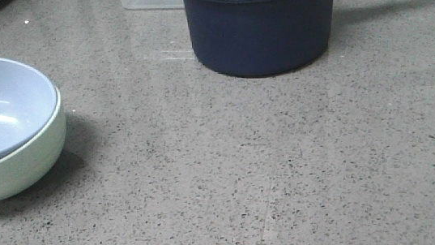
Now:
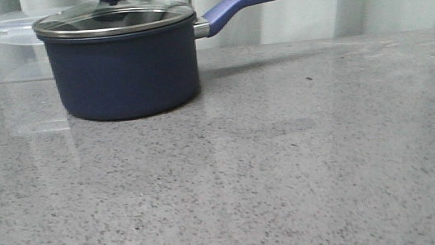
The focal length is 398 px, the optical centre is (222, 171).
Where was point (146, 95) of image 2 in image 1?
[277, 54]
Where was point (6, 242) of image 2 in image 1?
[164, 210]
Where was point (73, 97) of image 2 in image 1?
[206, 50]
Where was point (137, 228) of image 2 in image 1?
[273, 216]
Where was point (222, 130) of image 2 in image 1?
[353, 104]
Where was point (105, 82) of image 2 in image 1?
[240, 40]
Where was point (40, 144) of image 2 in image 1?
[176, 99]
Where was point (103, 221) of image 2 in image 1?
[242, 203]
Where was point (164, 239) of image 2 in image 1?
[299, 234]
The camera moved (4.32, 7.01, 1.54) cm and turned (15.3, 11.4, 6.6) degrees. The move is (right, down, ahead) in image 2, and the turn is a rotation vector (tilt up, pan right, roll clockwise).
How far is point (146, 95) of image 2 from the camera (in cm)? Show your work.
Match in image 1: (277, 54)
Lens distortion: small
With the camera's turn undone = (277, 54) rotated by (-15.3, -11.4, -6.6) degrees = (189, 163)
Parallax in y = 163 - 95 = 68 px
Pixels from centre = 163 - 171 = -8 px
Depth = (focal length · move down - pixels from centre · move ahead) / parallax = (398 · 7.01 - (-8) · 1.54) / 68 = (2789.98 - (-12.32)) / 68 = 2802.3 / 68 = 41.2 cm
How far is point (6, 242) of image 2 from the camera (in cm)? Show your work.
Match in image 1: (164, 210)
Lens distortion: small
With the camera's turn undone = (164, 210) rotated by (-15.3, -11.4, -6.6) degrees = (84, 341)
Parallax in y = 341 - 242 = 99 px
Pixels from centre = 341 - 171 = 170 px
Depth = (focal length · move down - pixels from centre · move ahead) / parallax = (398 · 7.01 - 170 · 1.54) / 99 = (2789.98 - 261.8) / 99 = 2528.18 / 99 = 25.5 cm
